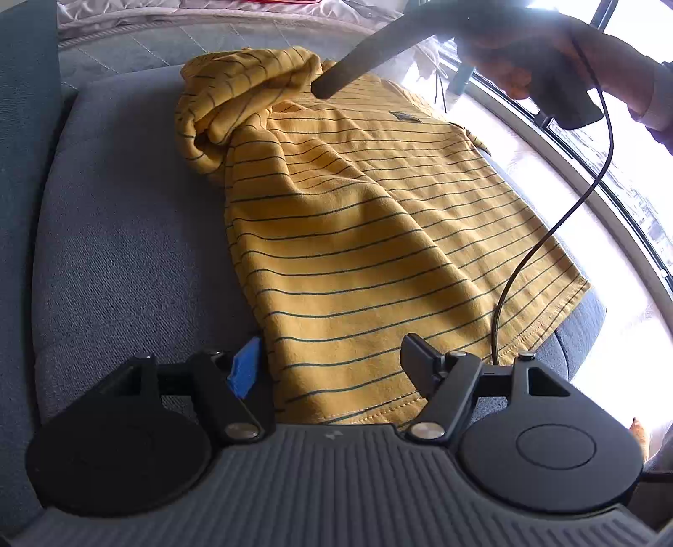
1. Who's closer to the camera, the point at (76, 329) or the point at (468, 219)?
the point at (76, 329)
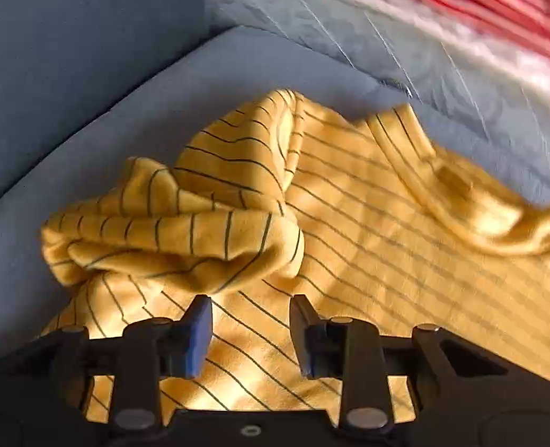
2. Who's closer to the camera, the point at (135, 313) or the point at (437, 378)?
the point at (437, 378)
